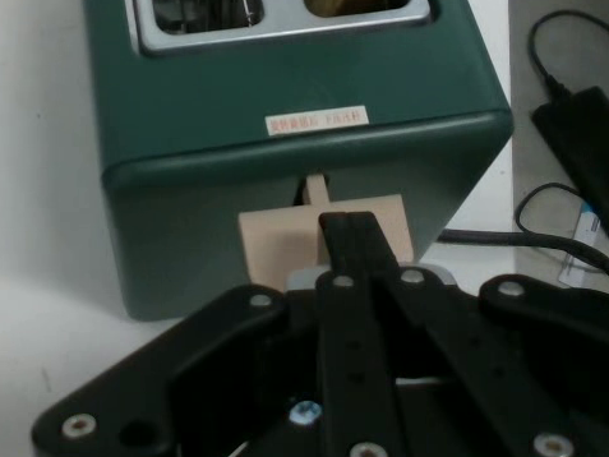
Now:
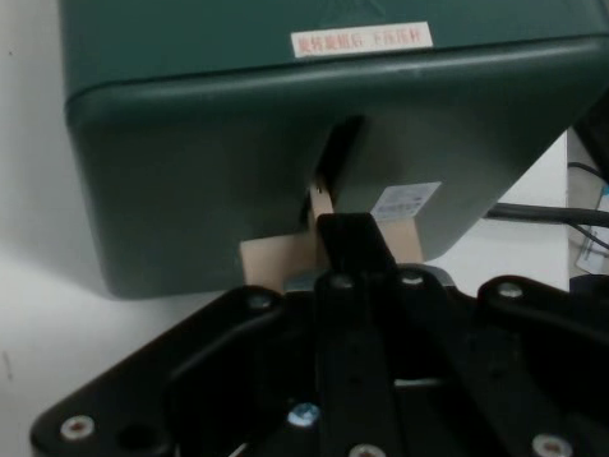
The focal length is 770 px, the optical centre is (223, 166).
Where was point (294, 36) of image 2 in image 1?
[267, 119]
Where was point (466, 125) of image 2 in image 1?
[401, 177]
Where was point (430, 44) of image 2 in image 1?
[367, 121]
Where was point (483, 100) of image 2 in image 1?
[410, 160]
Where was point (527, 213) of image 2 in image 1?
[479, 238]
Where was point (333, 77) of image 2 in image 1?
[297, 148]
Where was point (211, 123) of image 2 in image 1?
[209, 184]
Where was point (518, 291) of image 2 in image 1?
on the gripper
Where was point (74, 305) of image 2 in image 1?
[100, 327]
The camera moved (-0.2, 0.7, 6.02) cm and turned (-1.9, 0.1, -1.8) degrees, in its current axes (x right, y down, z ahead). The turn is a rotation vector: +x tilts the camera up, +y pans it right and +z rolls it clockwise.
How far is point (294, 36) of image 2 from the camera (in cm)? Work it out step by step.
Same point in image 1: (267, 119)
Lens distortion: small
With the camera's turn undone = (267, 119) rotated by (1.9, -0.1, 1.8) degrees = (268, 95)
Disparity in y = 95 − 36 = 59 px
Pixels from centre = 95 − 166 = -71 px
Depth = (focal length × move down − pixels from centre × move ahead) / disparity = (770 × 0.7 − (-71) × 6.02) / 59 = (539 − (-427.42)) / 59 = 966.42 / 59 = 16.4 cm
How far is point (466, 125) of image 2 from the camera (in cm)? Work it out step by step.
Same point in image 1: (401, 177)
Lens distortion: small
With the camera's turn undone = (401, 177) rotated by (1.9, -0.1, 1.8) degrees = (400, 157)
Disparity in x = 400 − 466 = -66 px
Pixels from centre = 400 − 223 = 177 px
Depth = (focal length × move right − pixels from centre × move ahead) / disparity = (770 × (-0.2) − 177 × 6.02) / (-66) = (-154 − 1065.54) / (-66) = -1219.54 / (-66) = 18.5 cm
